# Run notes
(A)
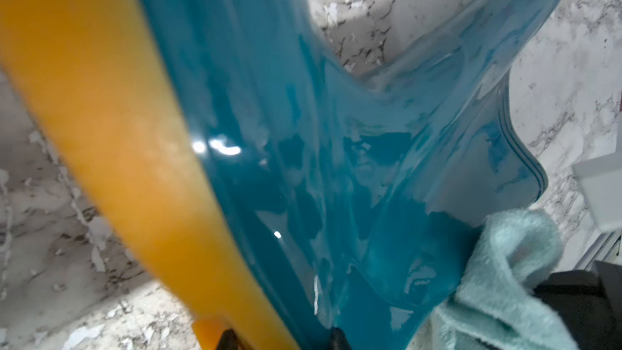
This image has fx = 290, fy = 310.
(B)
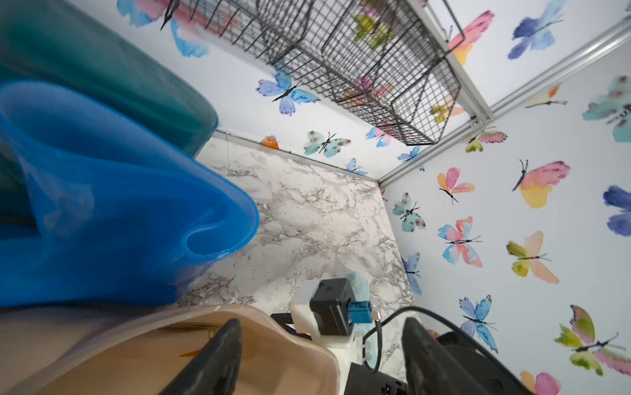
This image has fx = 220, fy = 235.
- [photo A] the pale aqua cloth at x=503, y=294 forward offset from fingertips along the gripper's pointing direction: 44 millimetres
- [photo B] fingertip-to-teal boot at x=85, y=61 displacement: 136 millimetres left, then 98 millimetres up, then 88 millimetres forward
